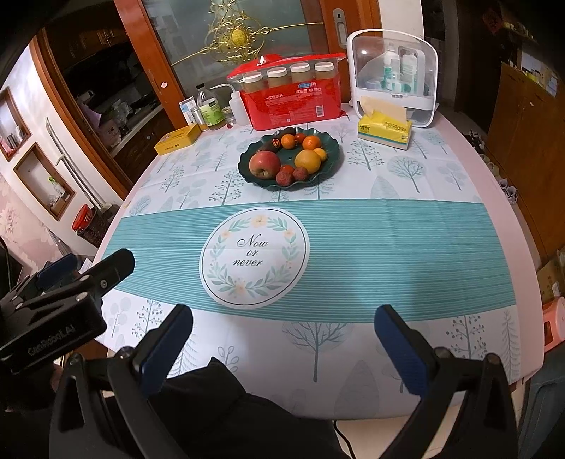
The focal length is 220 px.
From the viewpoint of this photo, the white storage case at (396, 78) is 397 mm away.
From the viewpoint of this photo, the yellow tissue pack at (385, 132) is 435 mm away.
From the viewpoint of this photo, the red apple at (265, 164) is 416 mm away.
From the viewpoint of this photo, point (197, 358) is 283 mm away.
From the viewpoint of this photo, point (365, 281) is 299 mm away.
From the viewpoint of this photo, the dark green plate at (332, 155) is 445 mm away.
